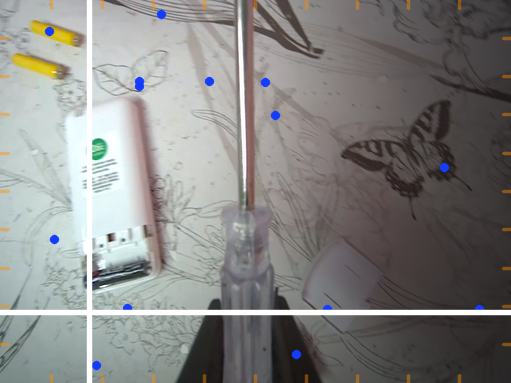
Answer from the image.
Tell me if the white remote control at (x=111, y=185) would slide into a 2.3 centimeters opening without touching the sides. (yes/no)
No.
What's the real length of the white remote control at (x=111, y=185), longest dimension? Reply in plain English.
Looks like 12 centimeters.
